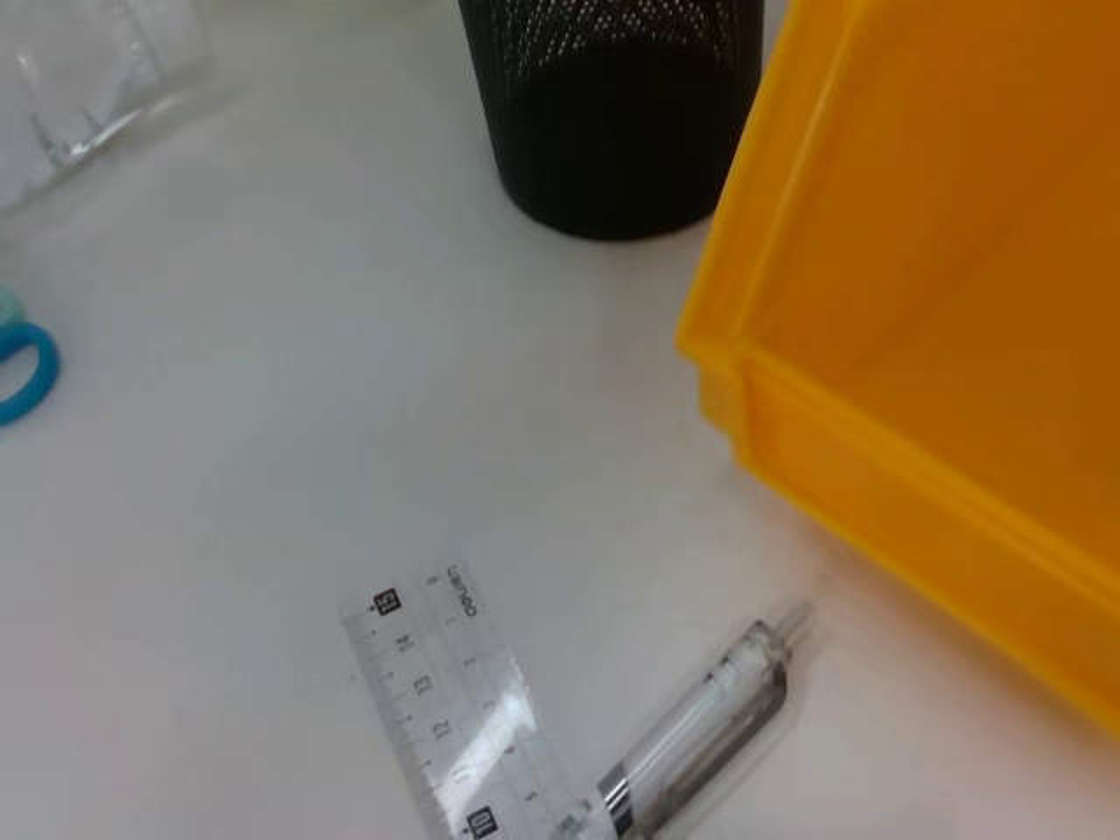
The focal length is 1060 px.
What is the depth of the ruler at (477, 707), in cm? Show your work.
Real size ≈ 3.1 cm
Endpoints: (393, 743), (525, 687)
Apparent size = √((525 − 393)² + (743 − 687)²) = 143 px
Depth = focal length × real size / apparent size = 1060 × 3.1 / 143 = 23.0 cm
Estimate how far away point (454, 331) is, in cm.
29.7
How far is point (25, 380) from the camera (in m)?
0.305
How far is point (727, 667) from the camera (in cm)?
23.5
